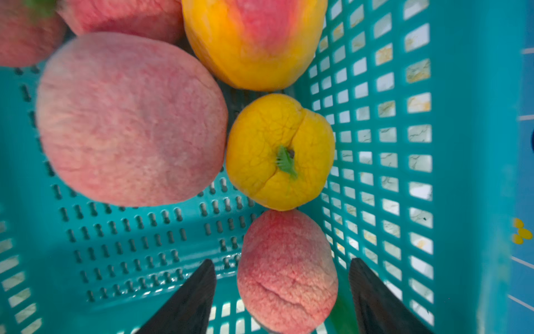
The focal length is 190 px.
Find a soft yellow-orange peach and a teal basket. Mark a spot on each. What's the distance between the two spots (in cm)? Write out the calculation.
Soft yellow-orange peach: at (254, 39), depth ≈ 7.8 cm
Teal basket: at (410, 79), depth ≈ 7.6 cm
Offset in the image plane ≈ 6.6 cm
Depth offset = 7.8 - 7.6 = 0.2 cm
Distance = √(offset in the image plane² + depth offset²) = √(6.6² + 0.2²) = 6.6 cm
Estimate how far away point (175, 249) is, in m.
0.146
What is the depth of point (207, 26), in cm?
7.8
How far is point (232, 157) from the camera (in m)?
0.097
